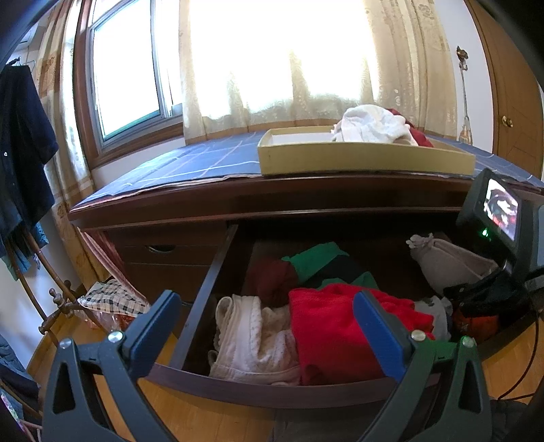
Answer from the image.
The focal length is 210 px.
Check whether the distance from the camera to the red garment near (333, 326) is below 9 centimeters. nope
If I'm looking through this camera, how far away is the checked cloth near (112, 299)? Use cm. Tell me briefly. 78 centimeters.
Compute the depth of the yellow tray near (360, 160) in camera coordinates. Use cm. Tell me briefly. Its depth is about 19 centimeters.
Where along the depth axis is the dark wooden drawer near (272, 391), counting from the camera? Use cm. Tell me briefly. I'd estimate 10 centimeters.
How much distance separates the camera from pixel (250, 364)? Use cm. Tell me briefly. Somewhere near 14 centimeters.
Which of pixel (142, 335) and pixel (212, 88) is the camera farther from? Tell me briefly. My answer is pixel (212, 88).
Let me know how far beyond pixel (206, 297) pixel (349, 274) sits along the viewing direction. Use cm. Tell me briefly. 5 centimeters, approximately.
